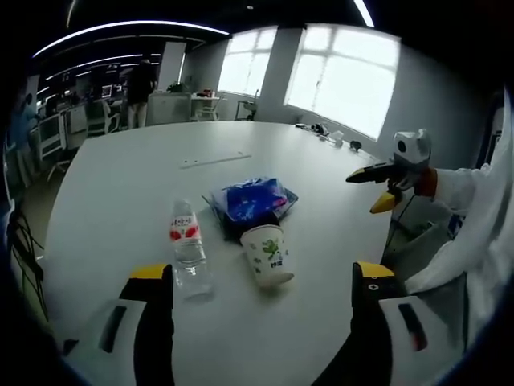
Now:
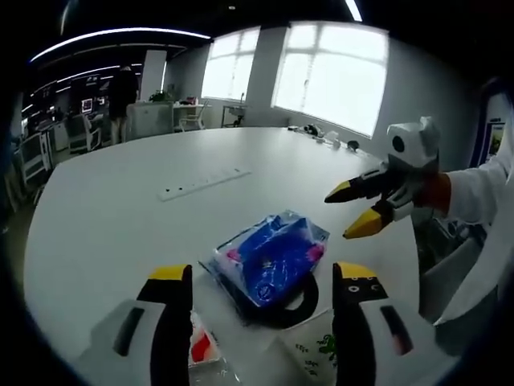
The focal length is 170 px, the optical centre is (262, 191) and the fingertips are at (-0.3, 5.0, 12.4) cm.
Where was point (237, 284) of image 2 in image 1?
[224, 209]
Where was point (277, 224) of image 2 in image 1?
[258, 181]
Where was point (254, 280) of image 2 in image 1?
[234, 207]
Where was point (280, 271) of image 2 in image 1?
[252, 206]
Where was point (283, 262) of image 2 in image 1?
[255, 201]
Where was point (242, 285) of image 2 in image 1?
[226, 210]
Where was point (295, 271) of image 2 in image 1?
[262, 208]
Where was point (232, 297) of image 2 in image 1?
[219, 219]
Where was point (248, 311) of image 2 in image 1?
[227, 226]
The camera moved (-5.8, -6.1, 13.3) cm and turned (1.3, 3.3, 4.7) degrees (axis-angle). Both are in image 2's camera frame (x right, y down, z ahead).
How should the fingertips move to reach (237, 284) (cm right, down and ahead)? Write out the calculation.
In image 1: (224, 209)
Lens distortion: too large to triangulate
Depth by eye ≈ 17.1 cm
Right of the camera ≈ -2.9 cm
Down from the camera ≈ 10.5 cm
Offset = (right, down, depth) − fingertips = (-2.9, 10.5, 17.1) − (-0.3, 5.0, 12.4) = (-2.6, 5.5, 4.7) cm
Would the fingertips close on that exact spot? no
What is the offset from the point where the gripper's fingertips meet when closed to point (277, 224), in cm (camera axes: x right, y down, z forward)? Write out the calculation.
In image 1: (258, 181)
Lens distortion: small
Corrected for the turn = (258, 181) rotated by (-1.3, -3.3, -4.7) degrees = (248, 186)
Parallax in y = 186 − 224 = -38 px
Pixels from centre = 186 − 191 = -5 px
Depth = (focal length × move down − pixels from centre × move ahead) ÷ parallax = (170 × (-6.1) − (-5) × 13.3) ÷ (-38) = (-1037 − (-66.5)) ÷ (-38) = -970.5 ÷ (-38) = 25.5 cm
Right of the camera = (x − centre x) × depth ÷ focal length = (277 − 262) × 25.5 ÷ 170 = 2.2 cm
Down from the camera = (y − centre y) × depth ÷ focal length = (224 − 191) × 25.5 ÷ 170 = 5.0 cm
Offset = (right, down, depth) − fingertips = (2.2, 5.0, 25.5) − (-0.3, 5.0, 12.4) = (2.5, 0.0, 13.1) cm
Would the fingertips close on that exact spot? no
